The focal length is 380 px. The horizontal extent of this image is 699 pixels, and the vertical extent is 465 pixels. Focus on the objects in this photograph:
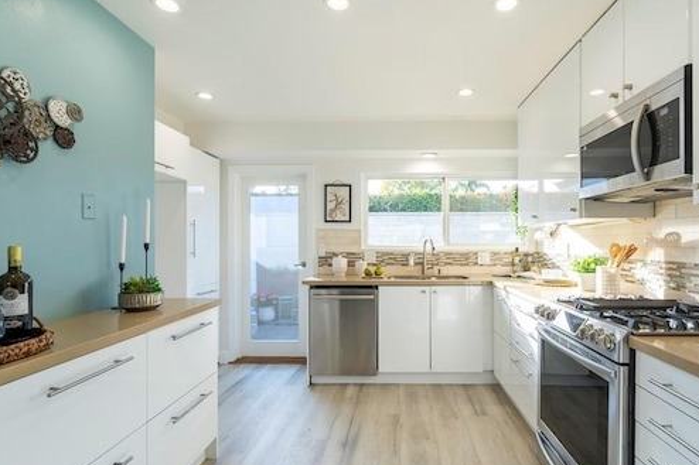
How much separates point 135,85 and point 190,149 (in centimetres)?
116

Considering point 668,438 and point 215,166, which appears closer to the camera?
point 668,438

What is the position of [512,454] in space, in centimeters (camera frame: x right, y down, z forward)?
(96, 130, 214)

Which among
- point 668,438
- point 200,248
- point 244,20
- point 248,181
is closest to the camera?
point 668,438

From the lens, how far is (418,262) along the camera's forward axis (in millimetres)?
3965

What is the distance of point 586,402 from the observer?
153 centimetres

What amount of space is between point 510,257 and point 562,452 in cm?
237

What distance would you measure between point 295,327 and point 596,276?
3.02 metres

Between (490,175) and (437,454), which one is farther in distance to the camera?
(490,175)

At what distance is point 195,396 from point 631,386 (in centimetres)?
193

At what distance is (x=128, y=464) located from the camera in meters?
1.51

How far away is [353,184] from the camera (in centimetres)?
407

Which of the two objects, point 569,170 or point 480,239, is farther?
point 480,239

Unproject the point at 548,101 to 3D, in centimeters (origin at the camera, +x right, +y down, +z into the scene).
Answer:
(138, -91, 258)

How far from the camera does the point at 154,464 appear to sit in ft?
5.45

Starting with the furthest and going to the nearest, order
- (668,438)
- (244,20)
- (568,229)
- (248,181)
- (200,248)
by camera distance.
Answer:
(248,181) → (200,248) → (568,229) → (244,20) → (668,438)

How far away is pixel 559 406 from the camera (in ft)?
5.85

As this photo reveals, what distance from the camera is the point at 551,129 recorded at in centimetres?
255

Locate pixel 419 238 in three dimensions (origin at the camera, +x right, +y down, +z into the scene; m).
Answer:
(0.76, 0.06, 4.04)

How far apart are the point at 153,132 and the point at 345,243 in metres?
2.11

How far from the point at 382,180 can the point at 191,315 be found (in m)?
2.64

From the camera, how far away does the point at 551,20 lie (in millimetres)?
1980

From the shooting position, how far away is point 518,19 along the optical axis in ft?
6.49
